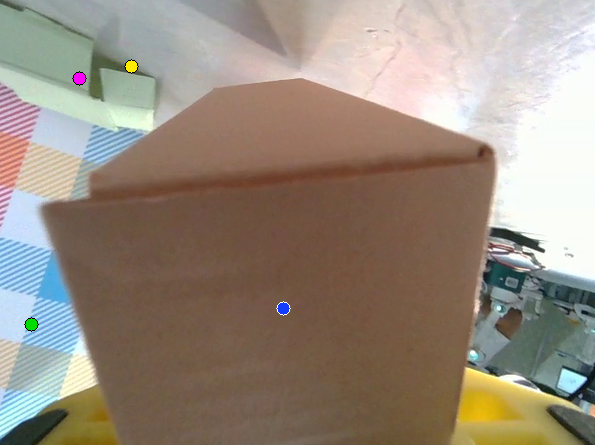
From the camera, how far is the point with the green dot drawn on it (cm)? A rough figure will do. 69 centimetres
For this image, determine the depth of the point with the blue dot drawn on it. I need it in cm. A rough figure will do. 5 centimetres
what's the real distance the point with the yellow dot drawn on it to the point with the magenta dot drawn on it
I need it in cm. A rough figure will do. 3 centimetres
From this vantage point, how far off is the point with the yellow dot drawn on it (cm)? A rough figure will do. 26 centimetres
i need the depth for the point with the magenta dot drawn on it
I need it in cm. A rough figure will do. 24 centimetres
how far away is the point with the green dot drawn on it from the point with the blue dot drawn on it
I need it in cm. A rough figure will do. 82 centimetres
